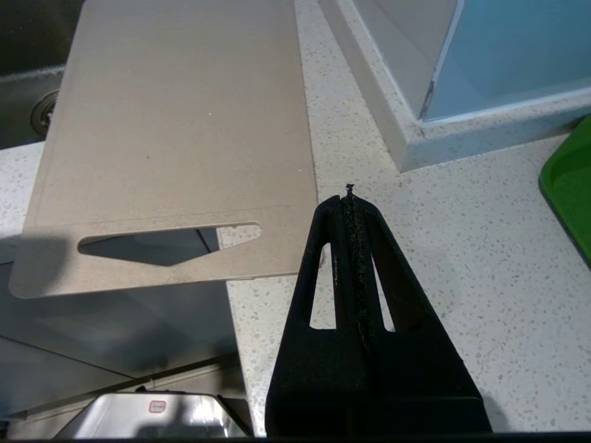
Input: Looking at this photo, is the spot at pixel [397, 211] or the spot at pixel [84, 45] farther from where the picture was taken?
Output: spot at pixel [84, 45]
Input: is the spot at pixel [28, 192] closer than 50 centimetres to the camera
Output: yes
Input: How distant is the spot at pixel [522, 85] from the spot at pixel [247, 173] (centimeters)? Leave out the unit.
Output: 23.8
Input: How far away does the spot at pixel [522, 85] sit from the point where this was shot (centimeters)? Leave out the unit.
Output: 31.0
